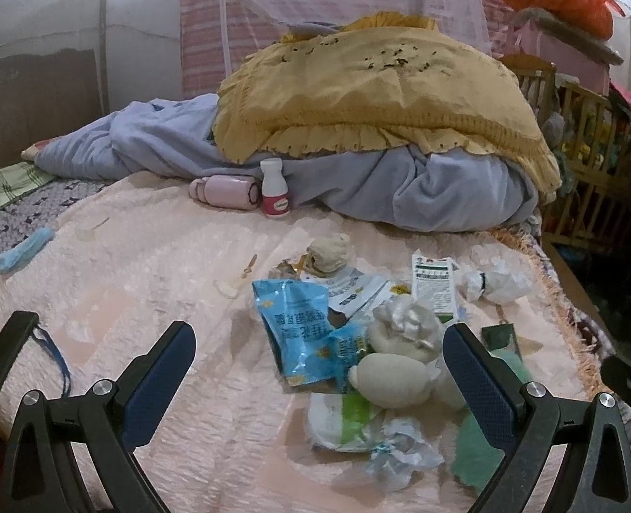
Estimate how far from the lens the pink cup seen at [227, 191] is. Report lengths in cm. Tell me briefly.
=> Approximately 56.1 centimeters.
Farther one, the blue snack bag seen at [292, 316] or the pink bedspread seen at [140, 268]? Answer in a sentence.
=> The pink bedspread is the farther one.
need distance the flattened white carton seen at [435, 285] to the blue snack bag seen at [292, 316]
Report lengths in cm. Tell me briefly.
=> Just about 16.2 centimeters.
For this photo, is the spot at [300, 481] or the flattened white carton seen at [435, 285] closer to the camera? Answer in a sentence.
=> The spot at [300, 481] sits closer.
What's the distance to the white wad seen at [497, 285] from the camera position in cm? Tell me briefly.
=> 33.1 centimeters from the camera.
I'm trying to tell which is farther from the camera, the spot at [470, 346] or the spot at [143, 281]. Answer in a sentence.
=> I'd go with the spot at [143, 281].
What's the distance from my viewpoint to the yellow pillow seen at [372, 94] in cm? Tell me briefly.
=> 43.0 centimeters from the camera.
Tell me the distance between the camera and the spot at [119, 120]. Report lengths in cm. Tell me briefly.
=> 77.7 centimeters from the camera.
